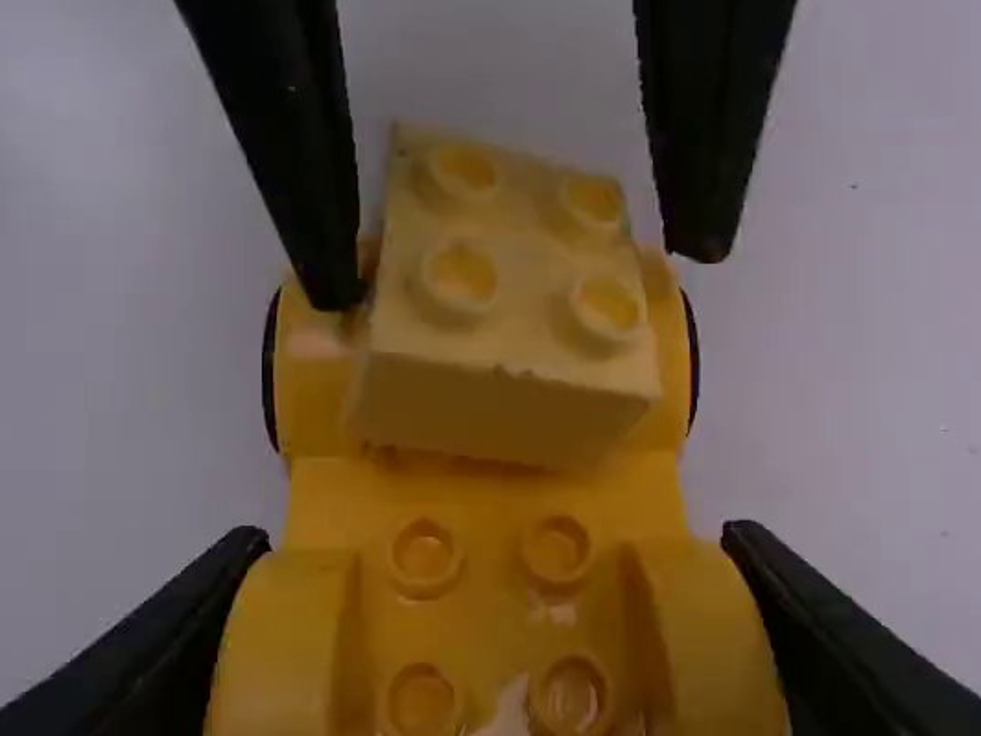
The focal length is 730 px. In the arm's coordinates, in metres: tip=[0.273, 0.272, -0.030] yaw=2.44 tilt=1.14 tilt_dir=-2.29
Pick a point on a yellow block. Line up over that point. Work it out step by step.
Yellow block: pixel (511, 349)
Where the gripper would land: (505, 567)
Offset right in the image ~ 0.000 m
Offset up in the image ~ 0.011 m
Image right, in the arm's axes = (cos(yaw), sin(yaw)) = (cos(2.44), sin(2.44)) = (-0.764, 0.645)
Image up, in the arm's axes = (-sin(yaw), cos(yaw)) = (-0.645, -0.764)
Move = offset right * image right + offset up * image up = 0.000 * (-0.764, 0.645) + 0.011 * (-0.645, -0.764) = (-0.007, -0.008) m
New position = tip + move = (0.273, 0.272) + (-0.007, -0.008) = (0.266, 0.264) m
Length of the move = sqrt((-0.007)**2 + (-0.008)**2) = 0.011 m
Lined up already (within 0.02 m)? 0.011 < 0.02, so yes
